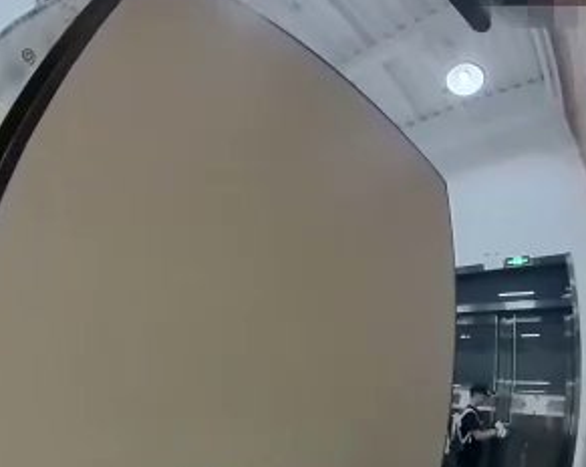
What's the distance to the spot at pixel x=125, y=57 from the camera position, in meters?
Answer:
0.342 m.
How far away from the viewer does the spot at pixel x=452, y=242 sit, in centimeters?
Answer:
79.5 cm.
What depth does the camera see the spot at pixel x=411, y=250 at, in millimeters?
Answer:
627 mm.
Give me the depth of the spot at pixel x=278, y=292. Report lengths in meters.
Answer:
0.369 m.
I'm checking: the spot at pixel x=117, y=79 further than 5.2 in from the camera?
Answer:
Yes.
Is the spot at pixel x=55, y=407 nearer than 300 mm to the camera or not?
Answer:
Yes.
